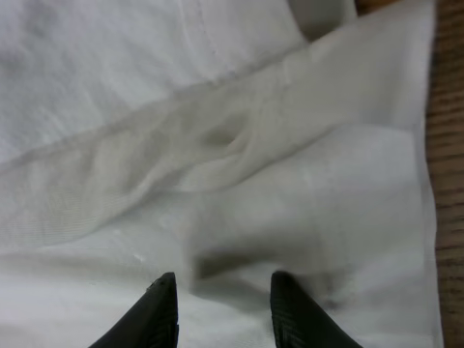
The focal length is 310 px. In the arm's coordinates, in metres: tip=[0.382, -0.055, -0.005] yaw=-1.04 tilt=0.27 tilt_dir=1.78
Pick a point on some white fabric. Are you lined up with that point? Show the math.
White fabric: pixel (261, 172)
Spot straight below the gripper: (236, 275)
Gap right in the picture ≈ 0.007 m
Gap up in the picture ≈ 0.035 m
Picture right, in the arm's axes = (cos(yaw), sin(yaw)) = (cos(-1.04), sin(-1.04)) = (0.506, -0.862)
Picture up, in the arm's axes = (-sin(yaw), cos(yaw)) = (0.862, 0.506)
Move = gap right * picture right + gap up * picture up = 0.007 * (0.506, -0.862) + 0.035 * (0.862, 0.506) = (0.034, 0.012) m
Target = tip + move = (0.382, -0.055) + (0.034, 0.012) = (0.416, -0.043) m
Distance to move = sqrt(0.034^2 + 0.012^2) = 0.036 m
Lined up (within 0.02 m)? 0.036 >= 0.02, so no
